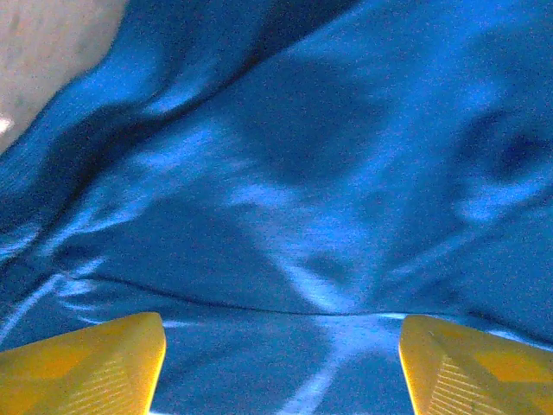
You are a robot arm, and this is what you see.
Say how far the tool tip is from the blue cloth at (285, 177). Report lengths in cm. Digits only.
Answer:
6.1
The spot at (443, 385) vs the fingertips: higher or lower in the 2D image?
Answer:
lower
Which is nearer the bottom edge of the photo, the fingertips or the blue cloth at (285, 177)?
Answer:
the fingertips
